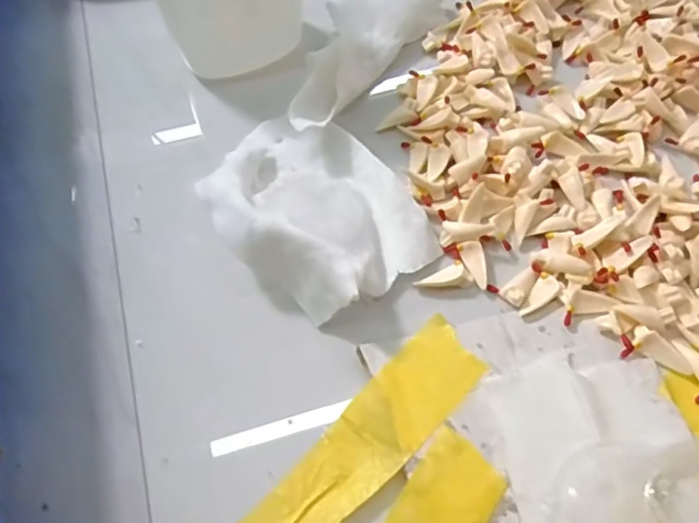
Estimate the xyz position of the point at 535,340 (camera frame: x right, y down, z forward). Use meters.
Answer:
(0.050, 0.021, 0.156)

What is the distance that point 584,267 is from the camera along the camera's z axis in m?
0.16

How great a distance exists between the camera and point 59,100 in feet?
0.64

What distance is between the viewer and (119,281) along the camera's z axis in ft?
0.54

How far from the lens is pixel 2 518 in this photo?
114mm

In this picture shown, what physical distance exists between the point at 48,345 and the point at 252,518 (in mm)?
69

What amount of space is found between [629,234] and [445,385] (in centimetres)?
7.0

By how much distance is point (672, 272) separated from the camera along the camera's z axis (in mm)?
161

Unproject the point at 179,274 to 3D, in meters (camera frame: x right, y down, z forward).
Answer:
(-0.049, 0.004, 0.168)

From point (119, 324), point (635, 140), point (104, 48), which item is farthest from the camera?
point (104, 48)

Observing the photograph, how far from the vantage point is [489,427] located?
14.4 cm

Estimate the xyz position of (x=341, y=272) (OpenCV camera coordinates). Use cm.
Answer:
(-0.2, 0.3, 14.8)

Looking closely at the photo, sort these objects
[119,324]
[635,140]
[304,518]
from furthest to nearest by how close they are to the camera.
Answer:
[635,140] > [119,324] > [304,518]

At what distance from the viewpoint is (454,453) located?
0.14m

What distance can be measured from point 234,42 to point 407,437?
0.13 meters

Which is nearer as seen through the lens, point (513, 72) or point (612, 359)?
point (612, 359)

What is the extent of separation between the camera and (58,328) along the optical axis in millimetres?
156

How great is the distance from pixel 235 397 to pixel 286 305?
0.091 feet

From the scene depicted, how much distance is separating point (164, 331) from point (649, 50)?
0.18 metres

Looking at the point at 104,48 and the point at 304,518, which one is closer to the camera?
the point at 304,518

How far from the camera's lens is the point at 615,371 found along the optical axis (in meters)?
0.15

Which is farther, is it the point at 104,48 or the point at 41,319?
the point at 104,48
